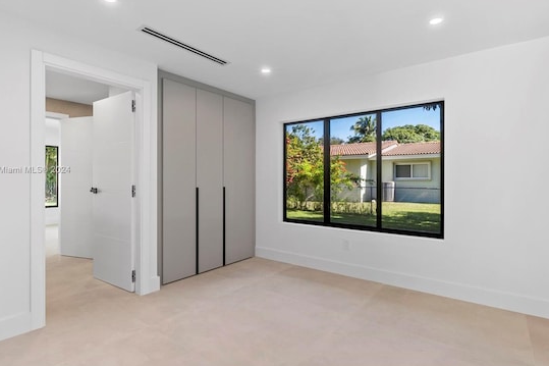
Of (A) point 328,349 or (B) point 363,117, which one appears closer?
(A) point 328,349

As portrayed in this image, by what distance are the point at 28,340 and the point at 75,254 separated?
3000 mm

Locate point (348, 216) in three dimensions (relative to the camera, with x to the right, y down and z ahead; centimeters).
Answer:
(104, 47, 452)

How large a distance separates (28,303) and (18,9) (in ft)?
7.72

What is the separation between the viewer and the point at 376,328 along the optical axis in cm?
278

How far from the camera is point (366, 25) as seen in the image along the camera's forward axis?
271 cm

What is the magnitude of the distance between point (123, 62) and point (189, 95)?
967mm

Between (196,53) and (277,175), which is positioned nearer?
(196,53)

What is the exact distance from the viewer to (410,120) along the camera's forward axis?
13.1 feet

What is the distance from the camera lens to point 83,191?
16.9ft

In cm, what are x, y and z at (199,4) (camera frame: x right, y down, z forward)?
(-57, -134, 232)

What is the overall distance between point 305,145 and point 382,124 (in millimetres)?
1229

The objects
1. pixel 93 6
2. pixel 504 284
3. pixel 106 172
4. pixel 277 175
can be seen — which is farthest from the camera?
pixel 277 175

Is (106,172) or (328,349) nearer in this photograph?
(328,349)

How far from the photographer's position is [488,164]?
3.27 meters

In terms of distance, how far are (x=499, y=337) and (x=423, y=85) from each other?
101 inches

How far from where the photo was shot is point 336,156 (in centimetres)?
462

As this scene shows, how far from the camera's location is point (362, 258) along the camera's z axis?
4123 mm

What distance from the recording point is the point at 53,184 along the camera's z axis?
834cm

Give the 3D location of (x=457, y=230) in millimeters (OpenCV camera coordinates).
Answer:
(1948, 504, 3465)

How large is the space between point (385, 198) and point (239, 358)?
2.72 meters

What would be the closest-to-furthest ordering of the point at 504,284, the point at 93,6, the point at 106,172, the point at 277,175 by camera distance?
1. the point at 93,6
2. the point at 504,284
3. the point at 106,172
4. the point at 277,175

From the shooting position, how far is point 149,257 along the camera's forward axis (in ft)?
11.7
